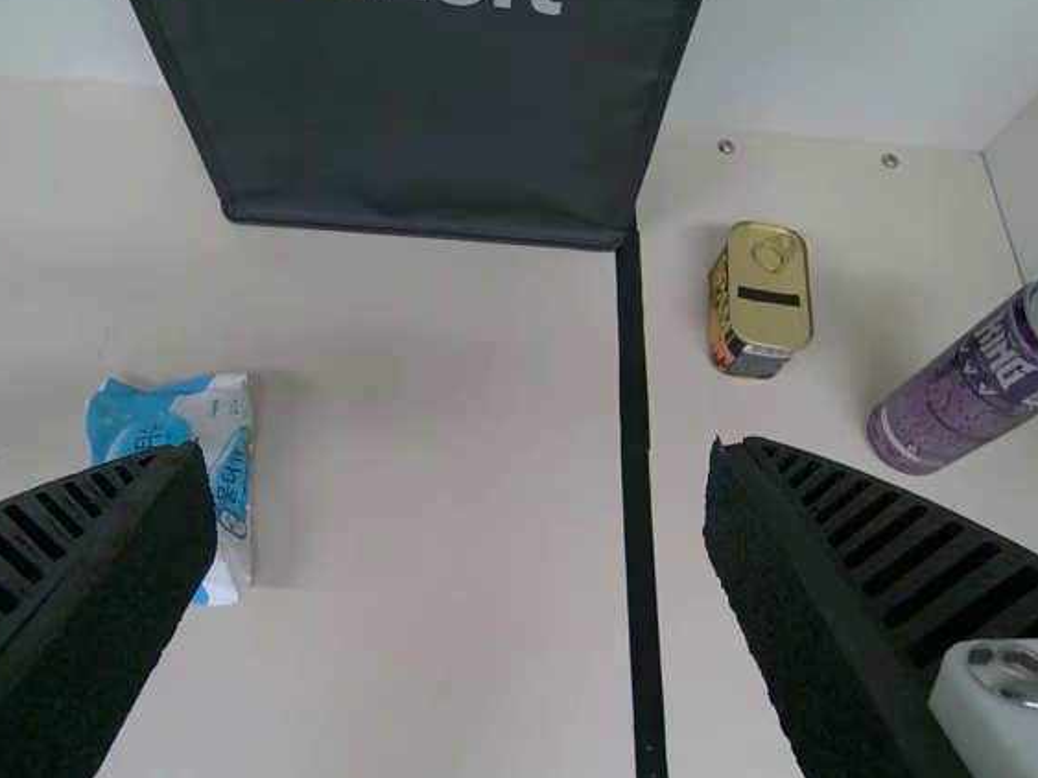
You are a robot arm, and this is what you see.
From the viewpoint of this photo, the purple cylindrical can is 358 millimeters away.
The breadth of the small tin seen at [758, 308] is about 63 millimeters.
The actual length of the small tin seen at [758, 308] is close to 108 millimeters.
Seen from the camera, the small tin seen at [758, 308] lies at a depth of 476 millimeters.
